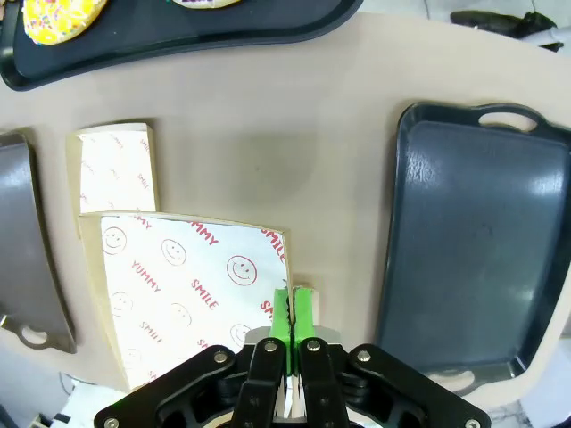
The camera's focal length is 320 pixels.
* **nearer to lens (the spot at pixel (85, 201) / the spot at pixel (500, 108)):** The spot at pixel (500, 108).
* **depth at the spot at pixel (500, 75):** 28.7 cm.
* **d(the spot at pixel (478, 76), the spot at pixel (385, 361)):** 33.7 cm.
* **farther one between the spot at pixel (223, 49) and the spot at pixel (385, 361):** The spot at pixel (223, 49).
* **d(the spot at pixel (500, 108), the spot at pixel (479, 333)):** 30.9 cm.
* **further back: the spot at pixel (479, 333) or the spot at pixel (478, 76):** The spot at pixel (479, 333).
* **the spot at pixel (85, 201) distance from the spot at pixel (500, 75):** 54.6 cm.
